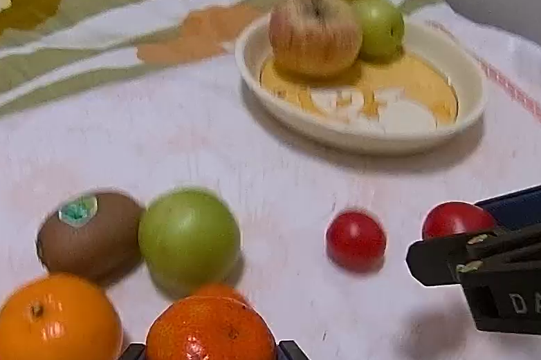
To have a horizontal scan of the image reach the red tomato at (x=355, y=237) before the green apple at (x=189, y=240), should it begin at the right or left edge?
Right

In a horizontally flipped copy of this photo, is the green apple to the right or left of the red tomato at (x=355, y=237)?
Right

